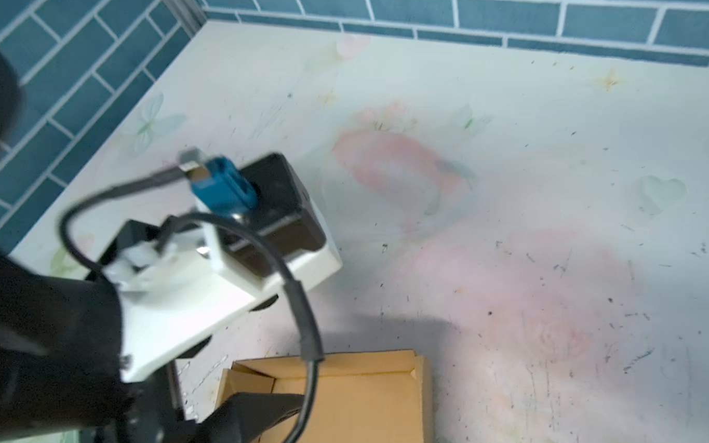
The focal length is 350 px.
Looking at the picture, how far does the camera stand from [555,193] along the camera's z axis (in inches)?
12.33

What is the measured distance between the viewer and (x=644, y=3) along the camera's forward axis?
33.1 cm

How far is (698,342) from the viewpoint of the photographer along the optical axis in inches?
8.34

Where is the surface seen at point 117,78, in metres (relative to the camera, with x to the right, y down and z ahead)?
(-0.376, -0.210, 0.679)

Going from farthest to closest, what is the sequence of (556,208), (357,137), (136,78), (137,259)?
1. (136,78)
2. (357,137)
3. (556,208)
4. (137,259)

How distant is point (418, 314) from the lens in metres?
0.30

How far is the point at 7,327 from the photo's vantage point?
4.82 inches

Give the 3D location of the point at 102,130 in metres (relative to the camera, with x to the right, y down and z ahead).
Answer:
(-0.402, -0.131, 0.674)

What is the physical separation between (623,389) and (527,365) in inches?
2.66

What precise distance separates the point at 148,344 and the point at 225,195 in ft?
0.21

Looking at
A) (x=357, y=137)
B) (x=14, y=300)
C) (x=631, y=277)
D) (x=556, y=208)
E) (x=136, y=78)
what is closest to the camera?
(x=14, y=300)

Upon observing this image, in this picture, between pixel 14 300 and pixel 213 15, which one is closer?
pixel 14 300

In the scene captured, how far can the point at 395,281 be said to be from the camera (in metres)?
0.33

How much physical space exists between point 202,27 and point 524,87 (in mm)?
611

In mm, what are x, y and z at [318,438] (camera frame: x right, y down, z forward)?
(-28, 165, 275)

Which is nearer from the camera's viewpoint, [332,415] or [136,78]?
[332,415]

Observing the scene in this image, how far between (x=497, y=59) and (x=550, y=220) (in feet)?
0.72

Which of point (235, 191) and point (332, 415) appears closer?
point (235, 191)

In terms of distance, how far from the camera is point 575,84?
371 mm

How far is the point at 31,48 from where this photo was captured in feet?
1.94

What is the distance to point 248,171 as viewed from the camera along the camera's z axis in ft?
0.49

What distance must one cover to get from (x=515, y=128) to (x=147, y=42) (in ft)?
2.11

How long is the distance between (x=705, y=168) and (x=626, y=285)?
134 millimetres
